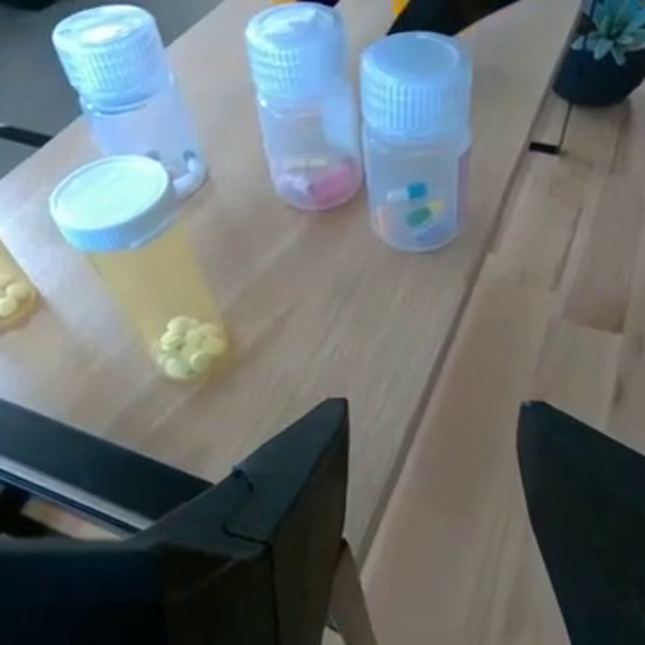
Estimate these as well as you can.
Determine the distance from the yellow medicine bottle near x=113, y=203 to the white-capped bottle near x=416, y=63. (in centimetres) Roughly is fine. 9 centimetres
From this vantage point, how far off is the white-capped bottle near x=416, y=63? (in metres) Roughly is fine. 0.16 metres
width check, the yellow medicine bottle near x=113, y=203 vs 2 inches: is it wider no
